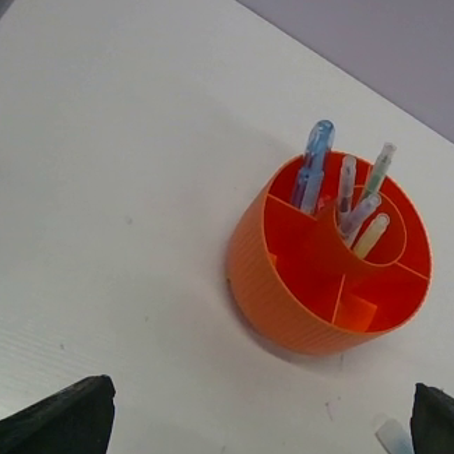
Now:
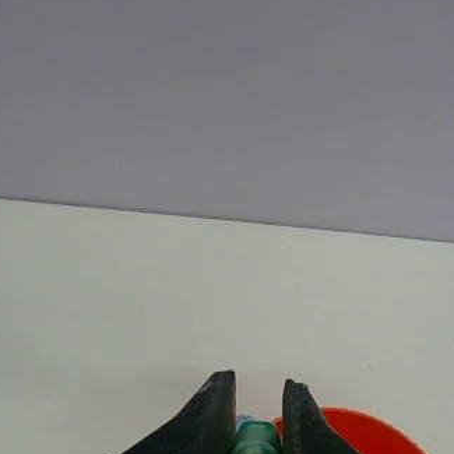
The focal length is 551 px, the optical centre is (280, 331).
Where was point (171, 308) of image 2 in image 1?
[288, 103]
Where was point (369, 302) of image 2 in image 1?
[422, 175]
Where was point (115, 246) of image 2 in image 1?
[268, 49]
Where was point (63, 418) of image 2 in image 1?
[197, 125]
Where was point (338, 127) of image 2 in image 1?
out of view
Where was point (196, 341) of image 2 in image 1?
[296, 131]
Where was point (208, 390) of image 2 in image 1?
on the gripper
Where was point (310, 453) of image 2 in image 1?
on the gripper
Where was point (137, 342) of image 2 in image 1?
[259, 111]
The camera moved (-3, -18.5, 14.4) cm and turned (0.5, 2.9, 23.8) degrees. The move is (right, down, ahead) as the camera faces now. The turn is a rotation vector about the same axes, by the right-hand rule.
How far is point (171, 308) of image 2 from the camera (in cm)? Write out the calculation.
In image 1: (288, 103)
Lens distortion: small
Corrected for the turn = (288, 103) rotated by (-0.5, -2.9, -23.8) degrees = (169, 129)
Shift in y = 129 − 308 = -179 px
Pixels from centre = 129 − 331 = -202 px
Depth = (focal length × move down − pixels from centre × move ahead) / shift = (551 × (-18.5) − (-202) × 14.4) / (-179) = (-10193.5 − (-2908.8)) / (-179) = -7284.7 / (-179) = 40.7 cm
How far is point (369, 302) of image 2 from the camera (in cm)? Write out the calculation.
In image 1: (422, 175)
Lens distortion: small
Corrected for the turn = (422, 175) rotated by (-0.5, -2.9, -23.8) degrees = (320, 144)
Shift in y = 144 − 302 = -158 px
Pixels from centre = 144 − 331 = -187 px
Depth = (focal length × move down − pixels from centre × move ahead) / shift = (551 × (-18.5) − (-187) × 14.4) / (-158) = (-10193.5 − (-2692.8)) / (-158) = -7500.7 / (-158) = 47.5 cm
